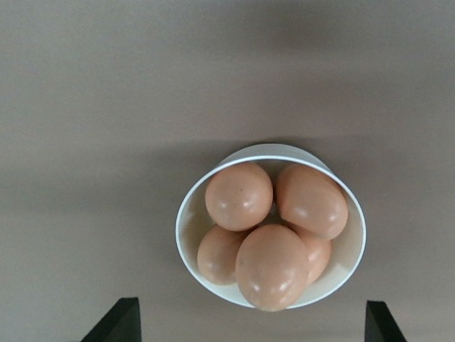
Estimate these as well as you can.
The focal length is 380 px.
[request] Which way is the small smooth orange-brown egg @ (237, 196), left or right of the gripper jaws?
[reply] left
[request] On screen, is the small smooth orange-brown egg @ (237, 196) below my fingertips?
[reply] No
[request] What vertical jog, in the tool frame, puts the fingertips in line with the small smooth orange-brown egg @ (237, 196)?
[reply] Up by 37mm
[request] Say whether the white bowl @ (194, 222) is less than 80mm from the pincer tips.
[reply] No
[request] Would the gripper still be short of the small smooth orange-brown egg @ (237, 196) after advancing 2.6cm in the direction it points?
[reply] Yes
